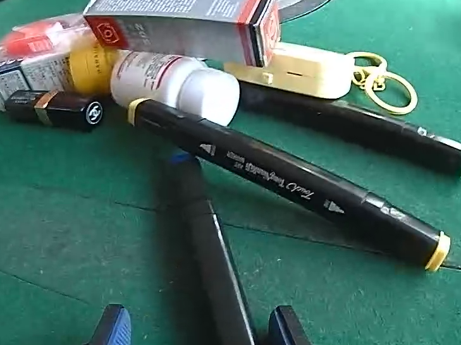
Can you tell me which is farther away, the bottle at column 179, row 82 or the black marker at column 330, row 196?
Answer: the bottle
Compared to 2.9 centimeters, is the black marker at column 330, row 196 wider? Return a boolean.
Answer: false
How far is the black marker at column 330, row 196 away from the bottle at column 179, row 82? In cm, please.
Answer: 8.6 centimeters
